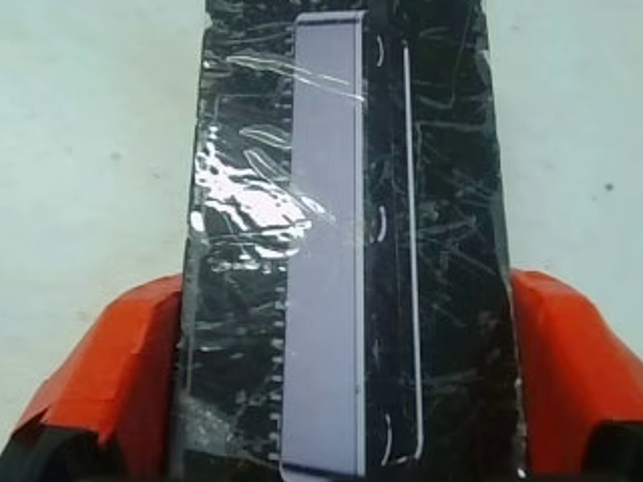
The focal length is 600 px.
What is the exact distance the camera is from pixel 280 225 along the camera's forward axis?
112mm

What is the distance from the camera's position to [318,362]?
100 mm

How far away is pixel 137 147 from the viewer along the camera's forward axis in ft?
0.435

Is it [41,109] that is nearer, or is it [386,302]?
[386,302]

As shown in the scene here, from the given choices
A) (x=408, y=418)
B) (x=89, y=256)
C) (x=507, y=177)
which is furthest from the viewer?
(x=507, y=177)

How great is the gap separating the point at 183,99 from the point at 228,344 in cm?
6.3

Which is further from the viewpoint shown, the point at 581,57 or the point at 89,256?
the point at 581,57

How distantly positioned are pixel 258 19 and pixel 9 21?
53 mm

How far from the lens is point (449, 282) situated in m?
0.108

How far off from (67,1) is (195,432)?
102mm

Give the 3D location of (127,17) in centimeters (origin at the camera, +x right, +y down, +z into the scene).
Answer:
(-4.3, -4.9, 14.6)

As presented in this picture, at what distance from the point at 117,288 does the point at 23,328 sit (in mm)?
18

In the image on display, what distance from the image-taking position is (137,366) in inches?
3.51

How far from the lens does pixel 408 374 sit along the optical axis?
0.099m

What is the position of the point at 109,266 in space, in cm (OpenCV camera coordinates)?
(-4.1, 0.5, 12.0)

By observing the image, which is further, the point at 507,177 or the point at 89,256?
the point at 507,177

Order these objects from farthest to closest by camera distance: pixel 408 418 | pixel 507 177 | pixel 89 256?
pixel 507 177
pixel 89 256
pixel 408 418

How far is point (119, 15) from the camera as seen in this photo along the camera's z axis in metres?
0.146

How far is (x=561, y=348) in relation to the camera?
0.092 meters

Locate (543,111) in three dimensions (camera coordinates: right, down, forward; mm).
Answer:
(58, -34, 165)

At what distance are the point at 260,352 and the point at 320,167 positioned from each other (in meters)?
0.038

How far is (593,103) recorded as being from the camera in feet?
0.560

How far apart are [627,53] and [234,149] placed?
0.423ft
